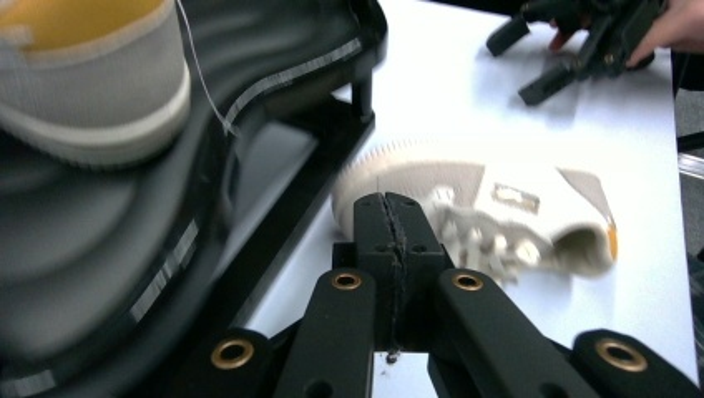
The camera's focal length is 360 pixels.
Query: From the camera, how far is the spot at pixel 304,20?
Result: The distance from the camera to the spot at pixel 304,20 comes out to 21.8 centimetres.
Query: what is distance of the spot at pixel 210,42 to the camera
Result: Relative to the camera, the spot at pixel 210,42 sits at a depth of 18.7 centimetres.
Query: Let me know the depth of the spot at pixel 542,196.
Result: In this image, the depth of the spot at pixel 542,196 is roughly 18.9 centimetres.
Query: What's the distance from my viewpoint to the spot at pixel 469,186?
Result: The estimated depth of the spot at pixel 469,186 from the camera is 19.0 centimetres.
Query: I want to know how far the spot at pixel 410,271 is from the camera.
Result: The z-distance from the camera to the spot at pixel 410,271 is 7.7 centimetres.
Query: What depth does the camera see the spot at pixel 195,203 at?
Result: The scene depth at the spot at pixel 195,203 is 13.9 centimetres.
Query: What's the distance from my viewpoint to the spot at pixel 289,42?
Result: The camera is separated from the spot at pixel 289,42 by 20.8 centimetres.
